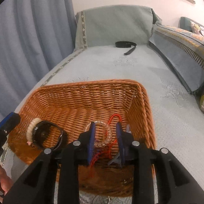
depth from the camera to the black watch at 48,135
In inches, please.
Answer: Approximately 6.9 inches.
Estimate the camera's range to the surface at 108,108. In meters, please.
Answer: About 0.215 meters.
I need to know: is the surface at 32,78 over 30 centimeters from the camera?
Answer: yep
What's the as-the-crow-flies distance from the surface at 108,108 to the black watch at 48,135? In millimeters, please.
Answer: Somewhere around 147 millimeters.
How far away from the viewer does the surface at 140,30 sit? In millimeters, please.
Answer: The surface at 140,30 sits about 664 millimeters away.
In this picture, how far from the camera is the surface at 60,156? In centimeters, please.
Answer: I'd say 6.7 centimeters.
